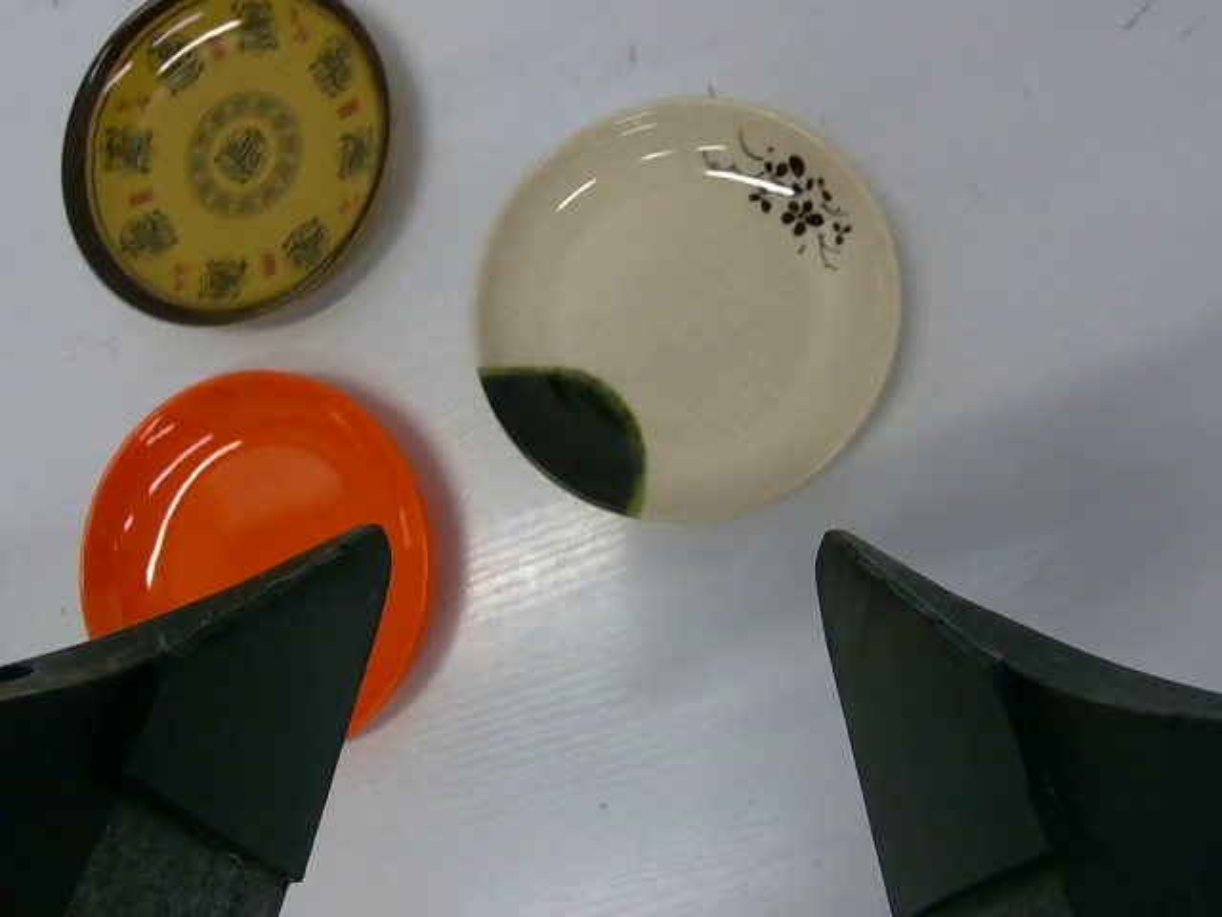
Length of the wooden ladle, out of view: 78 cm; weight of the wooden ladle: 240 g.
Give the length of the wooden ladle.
The wooden ladle is 78 cm long.

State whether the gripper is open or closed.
It is open.

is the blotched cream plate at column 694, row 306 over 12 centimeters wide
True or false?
True

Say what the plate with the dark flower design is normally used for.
It is normally used for serving or holding food.

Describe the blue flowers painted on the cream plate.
The flowers on the cream plate are not blue but dark brown or black, with thin curling stems.

